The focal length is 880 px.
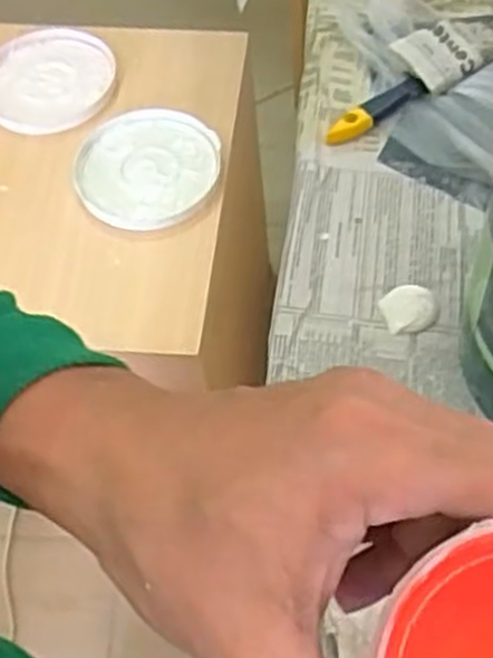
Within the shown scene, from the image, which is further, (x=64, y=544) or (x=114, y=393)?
(x=64, y=544)

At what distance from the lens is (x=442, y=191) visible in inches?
25.48

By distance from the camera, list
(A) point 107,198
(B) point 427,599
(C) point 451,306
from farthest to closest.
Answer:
(A) point 107,198
(C) point 451,306
(B) point 427,599

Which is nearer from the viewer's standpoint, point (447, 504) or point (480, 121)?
point (447, 504)

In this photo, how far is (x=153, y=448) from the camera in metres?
0.251

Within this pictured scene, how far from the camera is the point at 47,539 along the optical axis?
1465mm

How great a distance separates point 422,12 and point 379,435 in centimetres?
59.9

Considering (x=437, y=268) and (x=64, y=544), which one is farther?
(x=64, y=544)

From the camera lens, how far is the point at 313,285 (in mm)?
605

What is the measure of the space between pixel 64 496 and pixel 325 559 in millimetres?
80

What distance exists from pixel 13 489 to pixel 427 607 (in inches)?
5.13

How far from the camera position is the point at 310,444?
229 millimetres

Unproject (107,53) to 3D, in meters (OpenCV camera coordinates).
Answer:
(-0.188, -0.373, 1.178)

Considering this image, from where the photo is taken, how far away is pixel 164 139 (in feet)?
3.550

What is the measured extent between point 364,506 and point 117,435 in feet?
0.248

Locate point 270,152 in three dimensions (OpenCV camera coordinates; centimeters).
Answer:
(5.4, -40.1, 197.6)

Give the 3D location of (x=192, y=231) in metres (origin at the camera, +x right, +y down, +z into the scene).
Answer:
(-0.062, -0.113, 1.021)

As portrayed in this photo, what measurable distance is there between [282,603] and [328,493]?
0.031m

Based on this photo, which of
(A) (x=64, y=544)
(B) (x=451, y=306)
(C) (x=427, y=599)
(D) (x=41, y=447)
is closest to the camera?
(C) (x=427, y=599)

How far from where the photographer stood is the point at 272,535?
0.755 feet

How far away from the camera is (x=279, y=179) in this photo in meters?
2.012

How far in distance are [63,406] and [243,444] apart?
6.5 cm

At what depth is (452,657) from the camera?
216 millimetres
